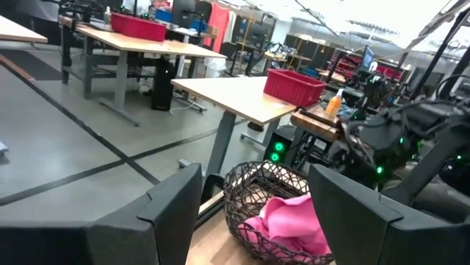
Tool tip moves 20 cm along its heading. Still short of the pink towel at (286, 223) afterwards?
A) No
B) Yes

B)

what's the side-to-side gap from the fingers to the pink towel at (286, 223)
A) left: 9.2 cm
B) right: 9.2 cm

B)

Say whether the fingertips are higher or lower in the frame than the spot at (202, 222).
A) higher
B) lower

A)

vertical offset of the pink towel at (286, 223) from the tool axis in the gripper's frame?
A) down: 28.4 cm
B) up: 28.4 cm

A)

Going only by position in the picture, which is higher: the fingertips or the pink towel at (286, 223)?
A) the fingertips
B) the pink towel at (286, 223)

A)

